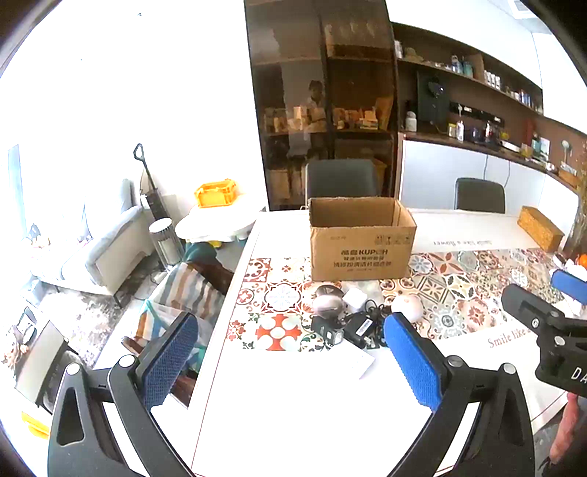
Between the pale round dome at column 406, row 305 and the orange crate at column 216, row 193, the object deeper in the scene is the orange crate.
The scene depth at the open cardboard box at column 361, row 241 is 44cm.
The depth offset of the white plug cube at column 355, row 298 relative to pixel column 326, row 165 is -61cm.
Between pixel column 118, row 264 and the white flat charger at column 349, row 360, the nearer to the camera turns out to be the white flat charger at column 349, row 360.
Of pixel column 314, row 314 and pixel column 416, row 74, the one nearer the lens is pixel column 314, row 314.
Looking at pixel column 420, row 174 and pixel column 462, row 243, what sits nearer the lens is pixel column 462, row 243.
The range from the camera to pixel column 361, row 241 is 44cm.
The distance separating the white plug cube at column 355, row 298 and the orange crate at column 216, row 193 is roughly 138cm.
